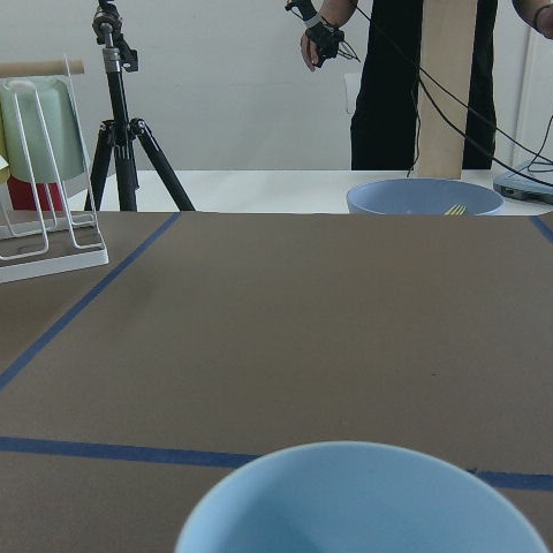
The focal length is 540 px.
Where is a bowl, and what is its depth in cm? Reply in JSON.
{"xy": [396, 196], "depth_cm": 76.7}
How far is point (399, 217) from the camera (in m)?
0.596
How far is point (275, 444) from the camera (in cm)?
26.7
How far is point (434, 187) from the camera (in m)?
0.766
